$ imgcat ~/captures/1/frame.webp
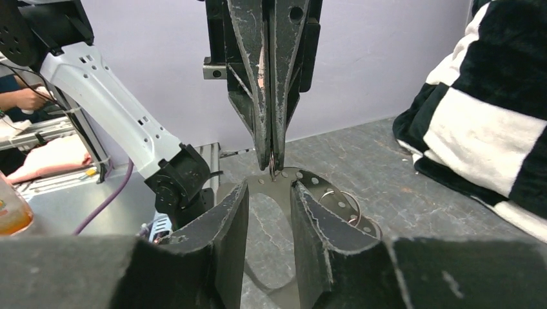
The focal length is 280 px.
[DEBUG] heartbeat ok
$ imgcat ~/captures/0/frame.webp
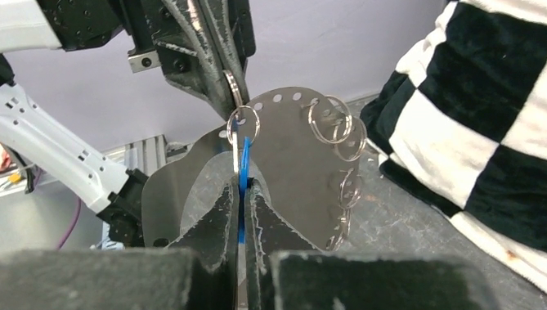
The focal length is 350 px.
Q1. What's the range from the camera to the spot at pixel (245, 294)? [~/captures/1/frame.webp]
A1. roughly 37.4 cm

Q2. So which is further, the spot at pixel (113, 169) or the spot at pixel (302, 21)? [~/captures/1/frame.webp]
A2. the spot at pixel (113, 169)

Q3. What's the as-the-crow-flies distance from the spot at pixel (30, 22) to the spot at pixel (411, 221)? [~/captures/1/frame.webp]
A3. roughly 56.8 cm

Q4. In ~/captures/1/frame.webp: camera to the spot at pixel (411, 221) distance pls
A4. roughly 43.2 cm

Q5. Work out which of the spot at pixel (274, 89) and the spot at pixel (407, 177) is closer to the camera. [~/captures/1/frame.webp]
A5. the spot at pixel (274, 89)

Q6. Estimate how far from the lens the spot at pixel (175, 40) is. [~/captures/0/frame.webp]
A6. roughly 18.9 cm

